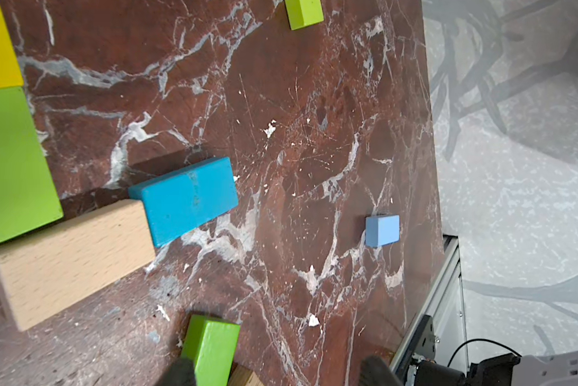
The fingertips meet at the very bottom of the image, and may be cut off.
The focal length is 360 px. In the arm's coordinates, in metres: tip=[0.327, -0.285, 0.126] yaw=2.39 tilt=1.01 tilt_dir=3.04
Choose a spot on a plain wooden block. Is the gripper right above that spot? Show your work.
Plain wooden block: pixel (70, 260)
Going straight down, the gripper lands at: (88, 301)
Offset right in the picture ≈ -0.014 m
Offset up in the picture ≈ 0.021 m
Picture right, in the arm's axes = (cos(yaw), sin(yaw)) = (cos(2.39), sin(2.39)) = (-0.731, 0.683)
Picture up, in the arm's axes = (-sin(yaw), cos(yaw)) = (-0.683, -0.731)
Move = offset right × picture right + offset up × picture up = -0.014 × (-0.731, 0.683) + 0.021 × (-0.683, -0.731) = (-0.004, -0.025) m
Goal = tip + move = (0.327, -0.285) + (-0.004, -0.025) = (0.323, -0.310) m
Length of the move = √((-0.004)² + (-0.025)²) = 0.025 m
Lined up (within 0.02 m)? 0.025 ≥ 0.02, so no
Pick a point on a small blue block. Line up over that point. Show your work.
Small blue block: pixel (190, 195)
Going straight down, the gripper lands at: (88, 301)
Offset right in the picture ≈ 0.044 m
Offset up in the picture ≈ 0.045 m
Picture right, in the arm's axes = (cos(yaw), sin(yaw)) = (cos(2.39), sin(2.39)) = (-0.731, 0.683)
Picture up, in the arm's axes = (-sin(yaw), cos(yaw)) = (-0.683, -0.731)
Move = offset right × picture right + offset up × picture up = 0.044 × (-0.731, 0.683) + 0.045 × (-0.683, -0.731) = (-0.063, -0.003) m
Goal = tip + move = (0.327, -0.285) + (-0.063, -0.003) = (0.264, -0.288) m
Length of the move = √((-0.063)² + (-0.003)²) = 0.063 m
Lined up to begin with (within 0.02 m)? 0.063 ≥ 0.02, so no
